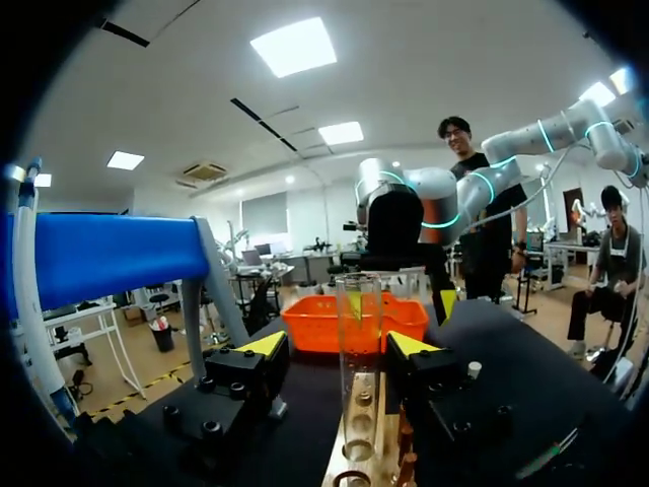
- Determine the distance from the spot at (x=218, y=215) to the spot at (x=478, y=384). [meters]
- Best guess: 6.130 meters.
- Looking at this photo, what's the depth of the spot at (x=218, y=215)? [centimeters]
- 518.9 centimeters, roughly.
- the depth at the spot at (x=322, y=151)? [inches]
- 138.9 inches from the camera.
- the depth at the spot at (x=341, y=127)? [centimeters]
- I'd estimate 265.9 centimeters.
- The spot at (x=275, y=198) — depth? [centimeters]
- Around 555.3 centimeters.
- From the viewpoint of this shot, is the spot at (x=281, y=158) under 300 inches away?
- yes
